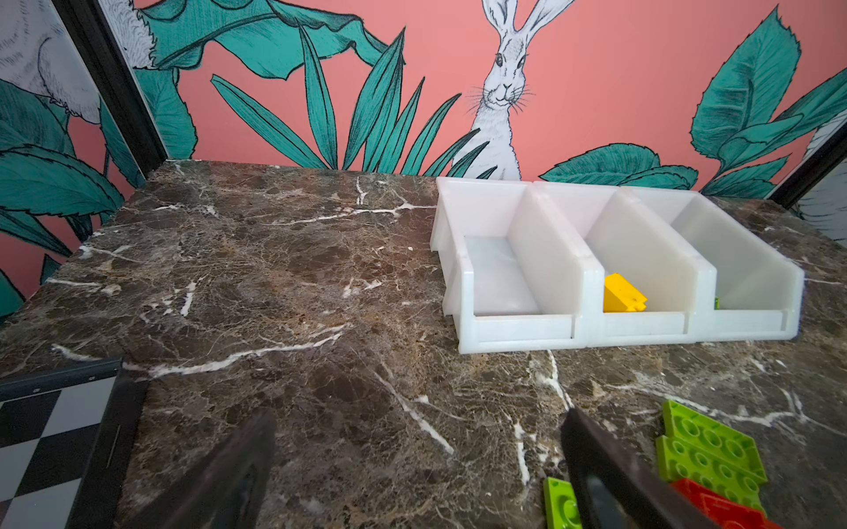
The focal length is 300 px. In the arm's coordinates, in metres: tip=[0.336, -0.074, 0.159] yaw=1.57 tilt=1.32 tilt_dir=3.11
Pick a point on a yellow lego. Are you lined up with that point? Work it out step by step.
Yellow lego: pixel (622, 298)
Where the gripper would land if lowered straight down: (383, 526)
Gap right in the picture ~ 0.233 m
Gap up in the picture ~ 0.164 m
Picture right, in the arm's axes = (cos(yaw), sin(yaw)) = (cos(1.57), sin(1.57)) = (0.001, 1.000)
Picture up, in the arm's axes = (-sin(yaw), cos(yaw)) = (-1.000, 0.001)
Move = gap right * picture right + gap up * picture up = 0.233 * (0.001, 1.000) + 0.164 * (-1.000, 0.001) = (-0.164, 0.233) m
Goal = tip + move = (0.336, -0.074) + (-0.164, 0.233) = (0.172, 0.159) m
Distance to move = sqrt((-0.164)**2 + 0.233**2) = 0.285 m
Lined up (within 0.02 m)? 0.285 >= 0.02, so no
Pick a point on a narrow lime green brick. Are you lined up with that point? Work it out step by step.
Narrow lime green brick: pixel (725, 443)
Where the gripper would land if lowered straight down: (383, 526)
Gap right in the picture ~ 0.272 m
Gap up in the picture ~ 0.047 m
Picture right, in the arm's axes = (cos(yaw), sin(yaw)) = (cos(1.57), sin(1.57)) = (0.001, 1.000)
Picture up, in the arm's axes = (-sin(yaw), cos(yaw)) = (-1.000, 0.001)
Move = gap right * picture right + gap up * picture up = 0.272 * (0.001, 1.000) + 0.047 * (-1.000, 0.001) = (-0.047, 0.272) m
Goal = tip + move = (0.336, -0.074) + (-0.047, 0.272) = (0.289, 0.198) m
Distance to move = sqrt((-0.047)**2 + 0.272**2) = 0.276 m
Lined up (within 0.02 m)? 0.276 >= 0.02, so no
